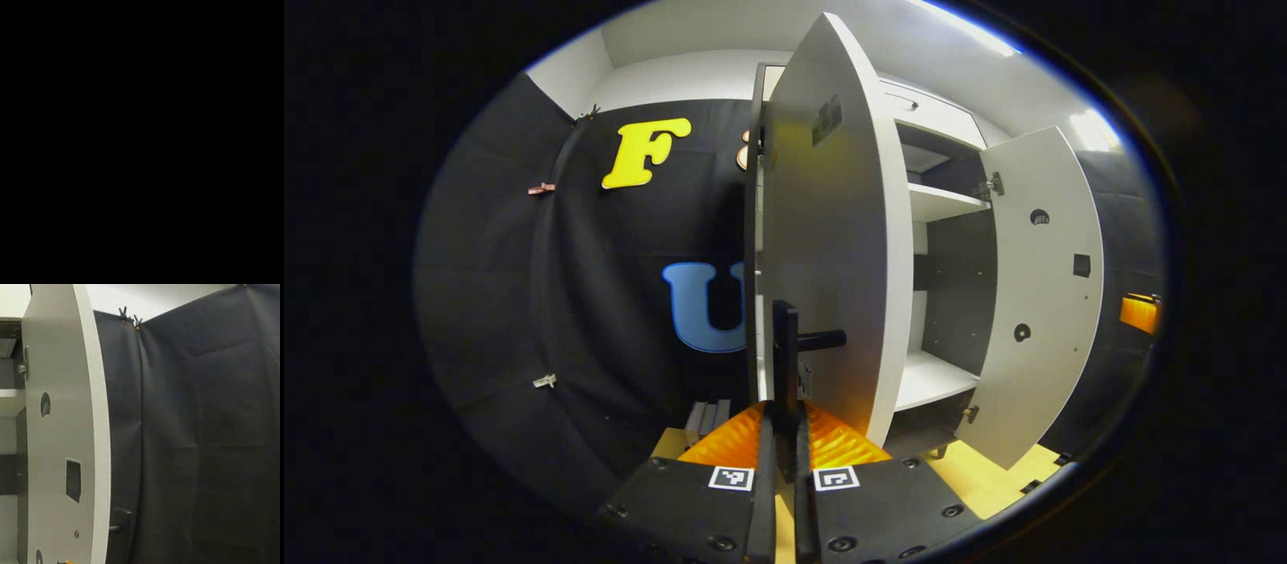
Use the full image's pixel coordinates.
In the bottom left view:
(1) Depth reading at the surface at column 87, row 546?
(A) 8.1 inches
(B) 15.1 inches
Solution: A
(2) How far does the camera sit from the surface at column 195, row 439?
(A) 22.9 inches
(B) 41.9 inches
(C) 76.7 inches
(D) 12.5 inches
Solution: B
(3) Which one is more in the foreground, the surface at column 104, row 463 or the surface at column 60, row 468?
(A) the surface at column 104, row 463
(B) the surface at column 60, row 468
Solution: A
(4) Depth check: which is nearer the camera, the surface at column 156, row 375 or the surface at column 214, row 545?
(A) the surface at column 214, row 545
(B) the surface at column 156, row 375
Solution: A
